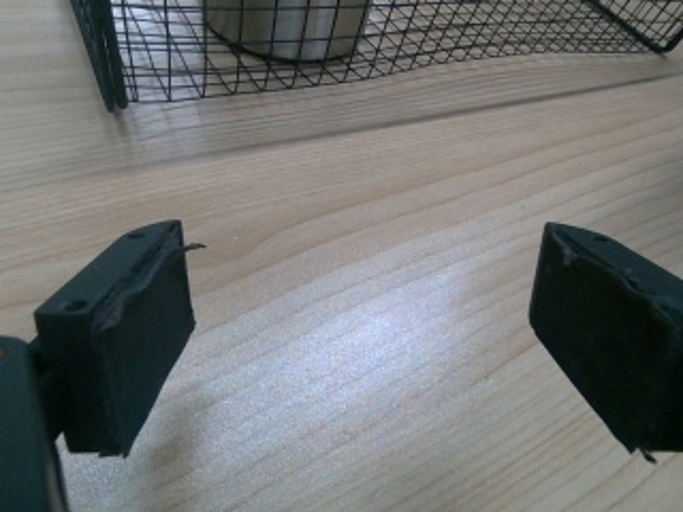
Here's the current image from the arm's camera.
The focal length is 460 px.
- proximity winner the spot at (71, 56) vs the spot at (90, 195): The spot at (90, 195).
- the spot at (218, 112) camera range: 7.5 inches.
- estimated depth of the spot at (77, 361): 2.6 inches.
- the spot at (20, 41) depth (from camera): 7.6 inches.
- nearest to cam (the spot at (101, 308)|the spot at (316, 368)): The spot at (101, 308).
